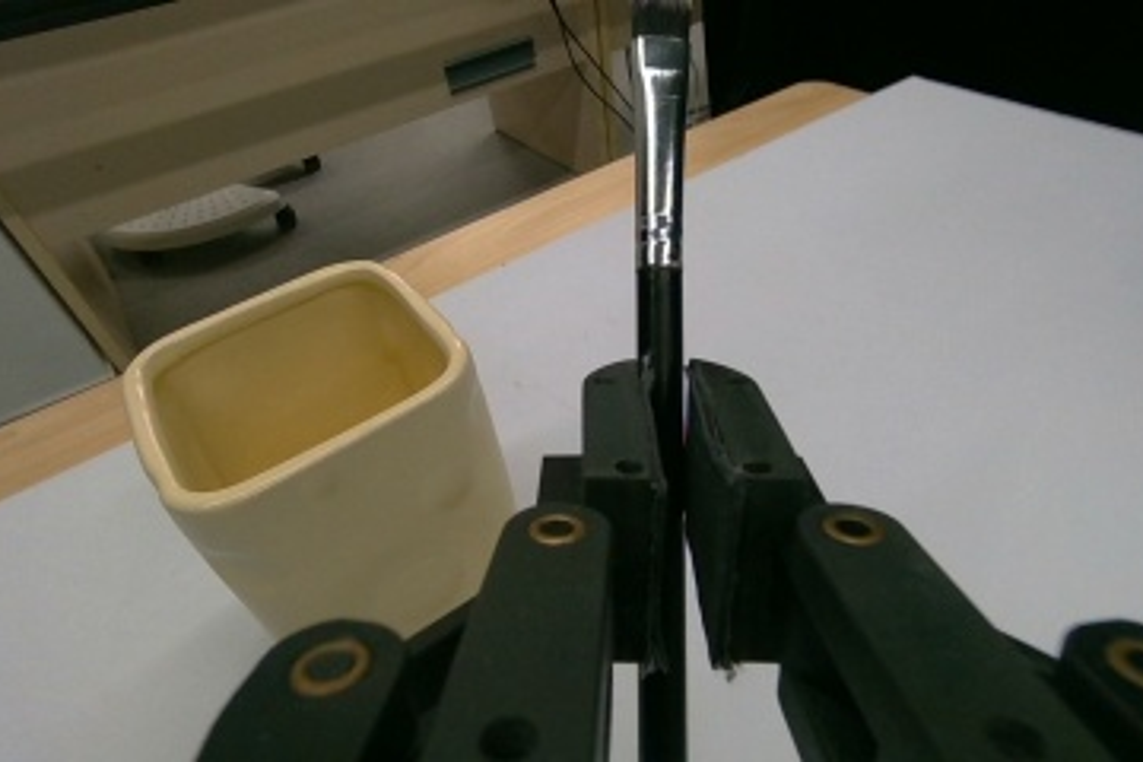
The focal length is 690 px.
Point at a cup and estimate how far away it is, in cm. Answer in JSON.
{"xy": [309, 417], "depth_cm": 24.0}
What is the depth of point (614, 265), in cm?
40.6
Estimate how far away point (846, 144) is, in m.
0.49
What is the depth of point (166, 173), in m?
1.17
